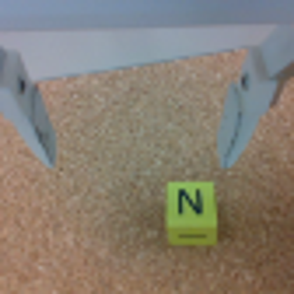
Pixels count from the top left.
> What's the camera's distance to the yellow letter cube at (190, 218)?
roughly 25.3 centimetres
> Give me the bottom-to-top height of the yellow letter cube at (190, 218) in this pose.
roughly 3.4 centimetres
